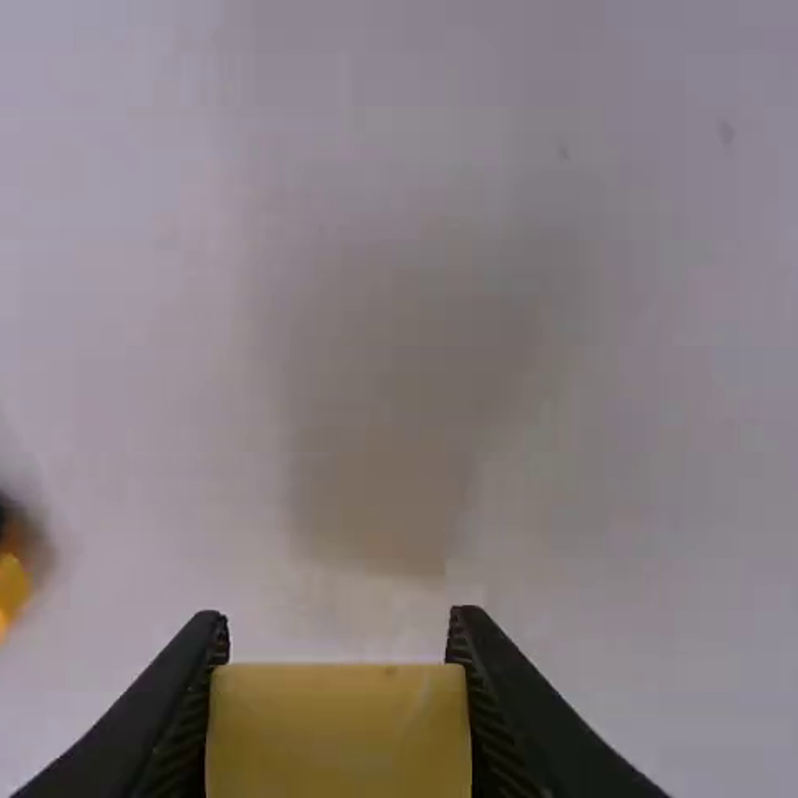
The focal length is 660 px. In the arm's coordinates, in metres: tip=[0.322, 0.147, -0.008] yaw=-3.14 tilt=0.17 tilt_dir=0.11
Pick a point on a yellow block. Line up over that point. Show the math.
Yellow block: pixel (339, 730)
Spot straight below the gripper: (345, 645)
Error right in the image ≈ 0.002 m
Error up in the image ≈ 0.006 m, after correcting for the viewing angle (in raw pixels, the point is below the landing spot)
Image right, in the arm's axes = (cos(yaw), sin(yaw)) = (cos(-3.14), sin(-3.14)) = (-1.000, -0.002)
Image up, in the arm's axes = (-sin(yaw), cos(yaw)) = (0.002, -1.000)
Move = error right * image right + error up * image up = 0.002 * (-1.000, -0.002) + 0.006 * (0.002, -1.000) = (-0.002, -0.006) m
New position = tip + move = (0.322, 0.147) + (-0.002, -0.006) = (0.320, 0.141) m
Length of the move = sqrt((-0.002)^2 + (-0.006)^2) = 0.006 m
Already lined up (within 0.02 m)? 0.006 < 0.02, so yes
